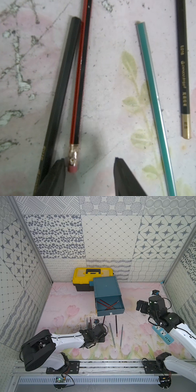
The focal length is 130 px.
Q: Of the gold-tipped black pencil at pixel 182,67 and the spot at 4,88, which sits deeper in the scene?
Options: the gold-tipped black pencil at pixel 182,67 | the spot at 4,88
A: the gold-tipped black pencil at pixel 182,67
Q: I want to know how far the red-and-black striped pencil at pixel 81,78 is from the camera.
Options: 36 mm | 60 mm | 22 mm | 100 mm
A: 100 mm
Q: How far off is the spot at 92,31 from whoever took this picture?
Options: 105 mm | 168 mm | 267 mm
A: 105 mm
